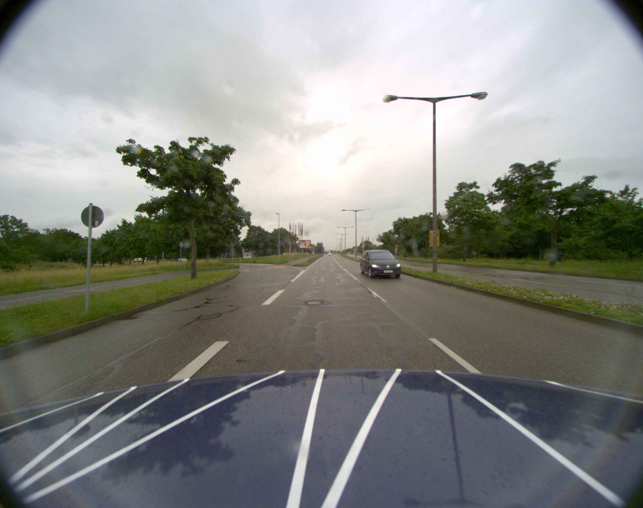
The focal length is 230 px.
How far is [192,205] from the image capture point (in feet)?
44.9

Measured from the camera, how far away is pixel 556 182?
58.1ft

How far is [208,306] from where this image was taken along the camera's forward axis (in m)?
7.97

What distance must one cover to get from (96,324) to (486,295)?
11268 millimetres

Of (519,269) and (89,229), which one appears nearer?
(89,229)

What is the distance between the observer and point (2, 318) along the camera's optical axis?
5.55 meters

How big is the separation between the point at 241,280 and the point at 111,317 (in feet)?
32.0

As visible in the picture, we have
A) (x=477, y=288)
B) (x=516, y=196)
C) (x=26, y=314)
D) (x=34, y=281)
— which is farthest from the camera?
(x=516, y=196)

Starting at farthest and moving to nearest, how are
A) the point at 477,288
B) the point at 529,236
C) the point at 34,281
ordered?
the point at 529,236 → the point at 34,281 → the point at 477,288

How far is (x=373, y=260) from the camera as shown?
49.4ft

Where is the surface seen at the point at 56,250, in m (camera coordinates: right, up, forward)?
(-90.92, 2.20, 77.02)

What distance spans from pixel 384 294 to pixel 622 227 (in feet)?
134

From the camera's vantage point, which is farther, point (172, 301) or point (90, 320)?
point (172, 301)

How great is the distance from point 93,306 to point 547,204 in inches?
1077

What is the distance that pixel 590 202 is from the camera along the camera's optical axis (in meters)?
15.9

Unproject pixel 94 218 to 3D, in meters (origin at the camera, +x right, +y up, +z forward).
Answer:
(-6.03, 1.00, 5.96)

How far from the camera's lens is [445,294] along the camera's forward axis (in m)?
8.71

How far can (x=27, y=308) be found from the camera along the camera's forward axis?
21.5 ft

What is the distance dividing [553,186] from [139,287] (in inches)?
1165

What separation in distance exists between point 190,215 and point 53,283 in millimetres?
7723

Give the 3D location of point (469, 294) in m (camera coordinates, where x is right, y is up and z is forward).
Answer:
(5.36, -1.39, 8.22)

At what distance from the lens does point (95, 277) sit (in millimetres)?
14500

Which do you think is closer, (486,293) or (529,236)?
(486,293)
